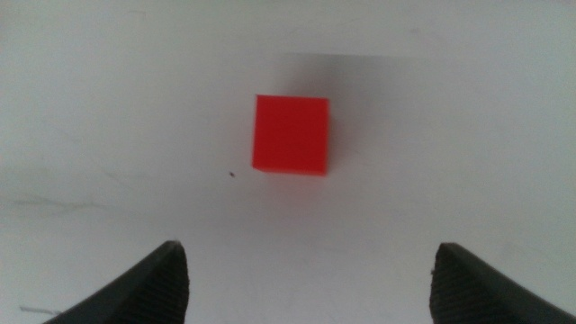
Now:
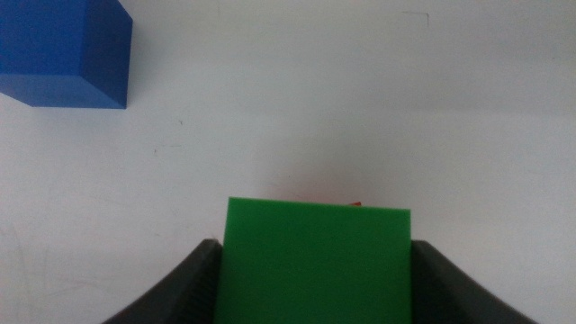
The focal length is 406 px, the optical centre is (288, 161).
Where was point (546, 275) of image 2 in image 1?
[209, 180]
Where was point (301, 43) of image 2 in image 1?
[68, 29]
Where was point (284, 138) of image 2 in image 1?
[54, 90]
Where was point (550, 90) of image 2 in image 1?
[225, 60]
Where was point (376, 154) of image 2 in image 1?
[110, 101]
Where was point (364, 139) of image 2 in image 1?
[103, 91]
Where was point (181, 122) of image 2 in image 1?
out of view
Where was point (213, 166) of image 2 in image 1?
[11, 108]
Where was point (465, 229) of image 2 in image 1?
[161, 150]
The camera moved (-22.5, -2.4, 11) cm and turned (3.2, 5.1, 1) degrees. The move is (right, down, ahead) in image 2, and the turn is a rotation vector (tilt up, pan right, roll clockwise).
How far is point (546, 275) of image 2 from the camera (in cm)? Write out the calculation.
Same point in image 1: (209, 180)
Lens distortion: small
Without the rotation = (209, 180) rotated by (-3.2, -5.1, -1) degrees = (171, 205)
Shift in x = 171 - 546 = -375 px
Pixels from centre = 171 - 288 = -117 px
Depth = (focal length × move right - pixels from centre × move ahead) / shift = (406 × (-22.5) - (-117) × 11) / (-375) = (-9135 - (-1287)) / (-375) = -7848 / (-375) = 20.9 cm
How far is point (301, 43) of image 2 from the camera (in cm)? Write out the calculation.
Same point in image 1: (68, 29)
Lens distortion: small
Without the rotation = (68, 29) rotated by (-3.2, -5.1, -1) degrees = (21, 52)
Shift in x = 21 - 301 = -280 px
Pixels from centre = 21 - 288 = -267 px
Depth = (focal length × move right - pixels from centre × move ahead) / shift = (406 × (-22.5) - (-267) × 11) / (-280) = (-9135 - (-2937)) / (-280) = -6198 / (-280) = 22.1 cm
